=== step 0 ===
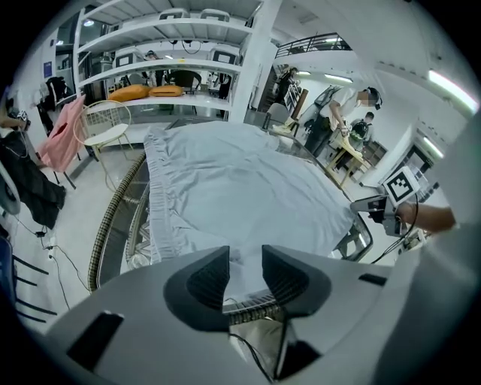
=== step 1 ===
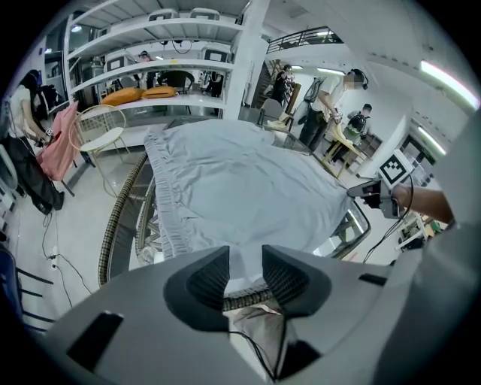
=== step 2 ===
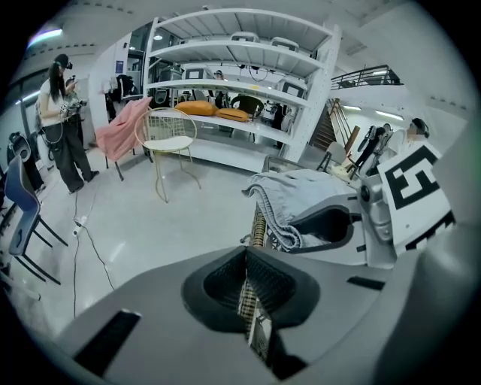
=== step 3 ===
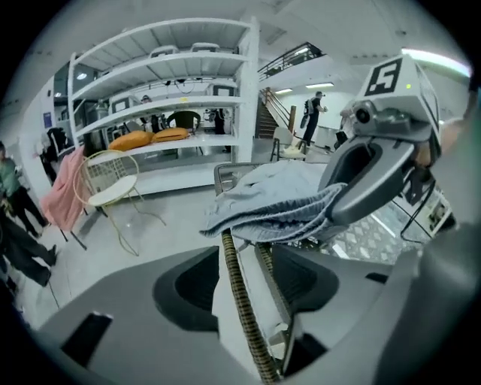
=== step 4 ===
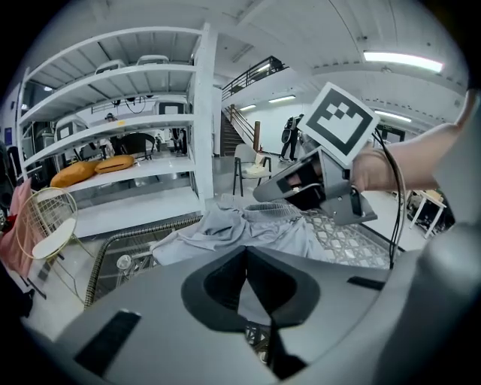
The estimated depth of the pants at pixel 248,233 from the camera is 8.5 inches.
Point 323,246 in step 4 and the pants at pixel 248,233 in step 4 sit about 6.7 inches from each other.
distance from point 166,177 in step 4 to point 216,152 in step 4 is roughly 93.2 inches
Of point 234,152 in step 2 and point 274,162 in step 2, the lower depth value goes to point 274,162 in step 2.
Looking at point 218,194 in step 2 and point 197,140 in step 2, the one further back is point 197,140 in step 2.
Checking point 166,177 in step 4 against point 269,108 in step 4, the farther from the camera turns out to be point 269,108 in step 4.
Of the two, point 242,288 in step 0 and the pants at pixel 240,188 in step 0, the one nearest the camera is point 242,288 in step 0.
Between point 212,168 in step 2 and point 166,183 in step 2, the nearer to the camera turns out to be point 166,183 in step 2.
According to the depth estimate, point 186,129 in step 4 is 49.5 inches from the camera.
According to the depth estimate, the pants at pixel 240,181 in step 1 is 8.9 inches from the camera.
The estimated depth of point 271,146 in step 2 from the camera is 69.7 inches.
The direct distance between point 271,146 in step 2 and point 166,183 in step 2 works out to 62.8 inches.
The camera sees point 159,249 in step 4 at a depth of 6.1 inches.
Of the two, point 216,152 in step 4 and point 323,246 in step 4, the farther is point 216,152 in step 4.
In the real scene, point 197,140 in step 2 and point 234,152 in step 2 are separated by 26.6 inches, point to point.
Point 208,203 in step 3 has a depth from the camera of 48.1 inches.
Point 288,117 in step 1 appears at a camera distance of 59.0 inches.
